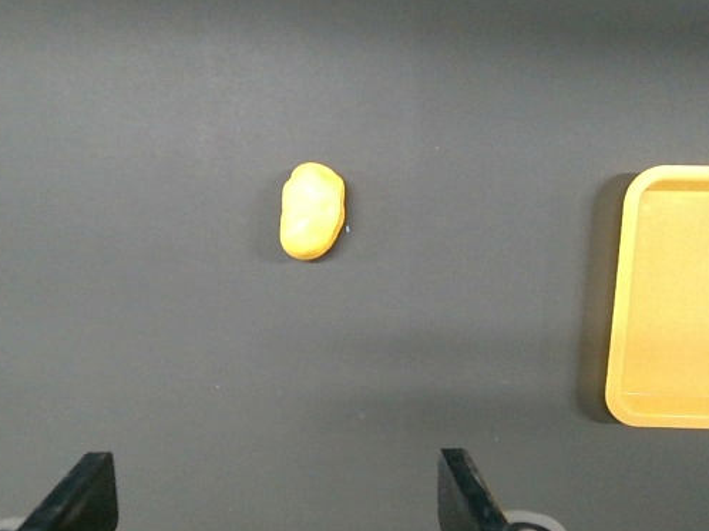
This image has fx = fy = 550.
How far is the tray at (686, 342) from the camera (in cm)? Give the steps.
Actual size: about 26.2 cm
Edge pixels: (685, 426), (689, 167)
Apparent size = sqrt((689 - 685)^2 + (426 - 167)^2) = 259 px
Distance = focal length * actual size / apparent size = 550 * 26.2 / 259 = 55.6 cm
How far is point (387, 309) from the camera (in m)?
0.58
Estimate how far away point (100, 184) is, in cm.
57.4
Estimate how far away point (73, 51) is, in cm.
55.6
